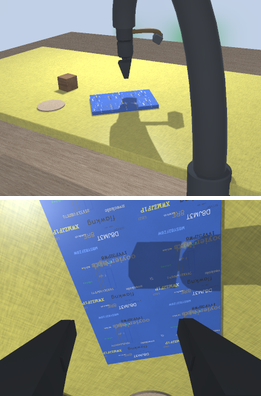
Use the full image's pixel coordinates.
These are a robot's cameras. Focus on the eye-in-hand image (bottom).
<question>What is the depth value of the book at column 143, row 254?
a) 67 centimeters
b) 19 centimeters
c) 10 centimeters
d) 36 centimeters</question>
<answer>b</answer>
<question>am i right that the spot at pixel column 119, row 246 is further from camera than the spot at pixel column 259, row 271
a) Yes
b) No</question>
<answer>b</answer>
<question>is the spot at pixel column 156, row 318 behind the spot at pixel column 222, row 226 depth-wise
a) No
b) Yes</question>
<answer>b</answer>
